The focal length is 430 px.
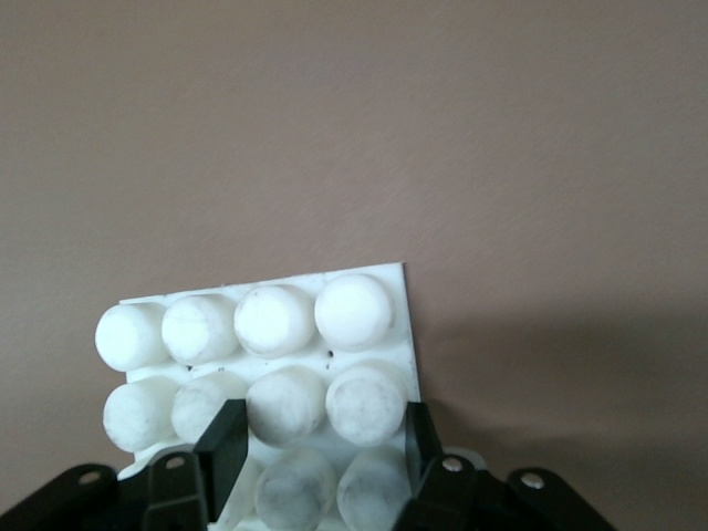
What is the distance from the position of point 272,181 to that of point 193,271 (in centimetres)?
5.3

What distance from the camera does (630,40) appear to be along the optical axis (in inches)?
5.75

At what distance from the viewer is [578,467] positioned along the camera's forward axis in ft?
0.478

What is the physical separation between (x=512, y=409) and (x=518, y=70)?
0.403 feet

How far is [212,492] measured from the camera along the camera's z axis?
12.0 centimetres

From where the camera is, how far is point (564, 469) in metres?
0.146

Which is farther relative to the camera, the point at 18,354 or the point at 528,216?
the point at 18,354

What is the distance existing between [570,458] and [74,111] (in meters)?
0.262

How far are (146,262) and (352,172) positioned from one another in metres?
0.103

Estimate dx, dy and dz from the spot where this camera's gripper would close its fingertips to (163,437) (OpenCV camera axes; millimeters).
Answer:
(-65, 7, 2)

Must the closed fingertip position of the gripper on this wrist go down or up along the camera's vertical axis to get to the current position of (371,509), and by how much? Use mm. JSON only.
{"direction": "down", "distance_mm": 19}

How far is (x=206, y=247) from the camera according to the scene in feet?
0.608

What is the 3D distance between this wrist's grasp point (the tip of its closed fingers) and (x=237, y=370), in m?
0.041

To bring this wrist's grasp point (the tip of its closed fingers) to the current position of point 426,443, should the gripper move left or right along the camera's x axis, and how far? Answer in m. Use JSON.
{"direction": "right", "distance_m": 0.031}

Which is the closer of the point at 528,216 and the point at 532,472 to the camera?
the point at 532,472

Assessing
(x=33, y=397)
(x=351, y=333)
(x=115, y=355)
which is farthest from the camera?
(x=33, y=397)

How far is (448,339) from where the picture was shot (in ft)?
0.518

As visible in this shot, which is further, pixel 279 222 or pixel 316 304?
pixel 279 222

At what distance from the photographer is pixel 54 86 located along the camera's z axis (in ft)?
0.691

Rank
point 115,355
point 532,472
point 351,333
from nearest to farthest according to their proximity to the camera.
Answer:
point 532,472
point 351,333
point 115,355

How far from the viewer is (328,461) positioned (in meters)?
0.159

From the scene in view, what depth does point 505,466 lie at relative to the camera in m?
0.151

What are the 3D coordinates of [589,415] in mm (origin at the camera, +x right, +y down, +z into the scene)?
(79, 51, 145)

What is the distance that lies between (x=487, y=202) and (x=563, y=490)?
0.095 m

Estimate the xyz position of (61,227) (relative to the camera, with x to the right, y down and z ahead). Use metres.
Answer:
(-0.144, -0.019, 0.207)

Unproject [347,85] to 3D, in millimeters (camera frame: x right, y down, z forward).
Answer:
(-4, -73, 171)

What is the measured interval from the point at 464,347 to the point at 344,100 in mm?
107
